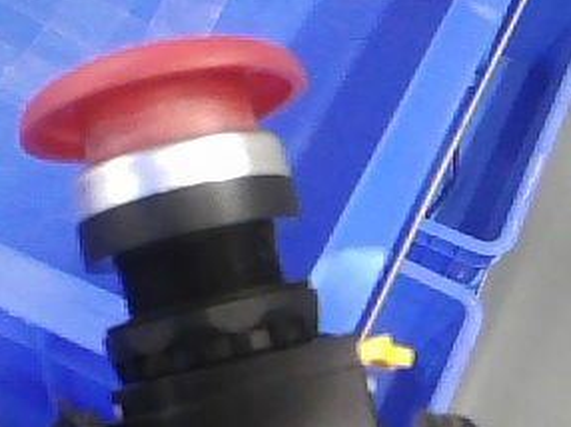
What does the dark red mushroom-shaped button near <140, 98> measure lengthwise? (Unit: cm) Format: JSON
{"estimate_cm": 3.6}
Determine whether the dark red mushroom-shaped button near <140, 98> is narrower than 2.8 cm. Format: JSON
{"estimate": true}
